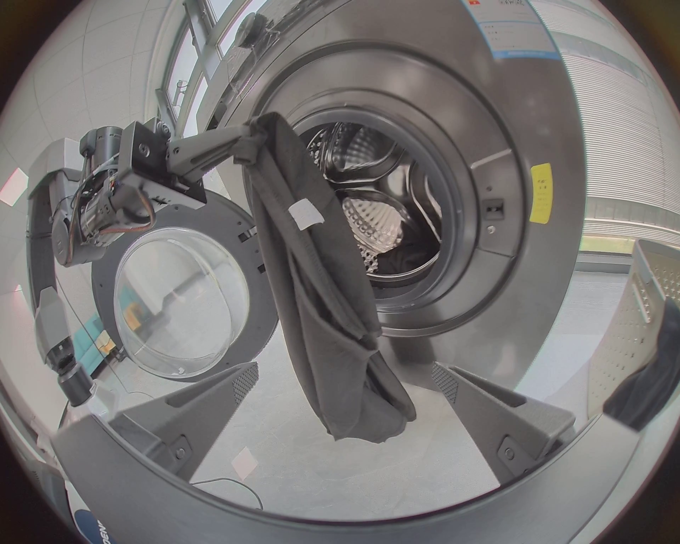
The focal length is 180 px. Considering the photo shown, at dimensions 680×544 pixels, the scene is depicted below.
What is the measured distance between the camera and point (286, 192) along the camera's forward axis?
5.15 inches

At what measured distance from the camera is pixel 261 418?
19.18 inches

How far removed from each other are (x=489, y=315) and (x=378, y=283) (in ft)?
0.68

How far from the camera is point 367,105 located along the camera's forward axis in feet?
0.49

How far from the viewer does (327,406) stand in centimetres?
19.6

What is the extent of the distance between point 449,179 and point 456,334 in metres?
0.23

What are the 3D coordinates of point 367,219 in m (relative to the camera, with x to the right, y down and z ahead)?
(0.086, -0.164, 0.568)

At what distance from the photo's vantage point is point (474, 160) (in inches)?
5.12

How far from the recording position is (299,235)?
0.444ft

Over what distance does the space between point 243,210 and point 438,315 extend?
1.334 feet

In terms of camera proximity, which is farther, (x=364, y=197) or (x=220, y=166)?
(x=364, y=197)

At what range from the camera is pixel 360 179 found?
49.3 cm

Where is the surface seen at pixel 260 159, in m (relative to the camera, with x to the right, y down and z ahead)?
(-0.064, -0.088, 0.125)

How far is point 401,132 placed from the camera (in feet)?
0.49

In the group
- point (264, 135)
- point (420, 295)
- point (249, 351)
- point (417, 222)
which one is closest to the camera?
point (264, 135)

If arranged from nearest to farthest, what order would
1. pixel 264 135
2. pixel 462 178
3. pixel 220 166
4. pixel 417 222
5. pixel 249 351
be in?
pixel 264 135 → pixel 462 178 → pixel 220 166 → pixel 249 351 → pixel 417 222

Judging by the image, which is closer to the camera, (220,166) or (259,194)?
(259,194)

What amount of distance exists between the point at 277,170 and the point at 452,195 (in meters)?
0.17

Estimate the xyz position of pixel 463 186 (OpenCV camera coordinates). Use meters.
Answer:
(0.120, -0.084, 0.151)

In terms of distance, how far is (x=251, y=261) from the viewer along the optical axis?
0.36 m

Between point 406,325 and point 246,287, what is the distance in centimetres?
32.9

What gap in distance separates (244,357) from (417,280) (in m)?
0.42

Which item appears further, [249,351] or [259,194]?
[249,351]
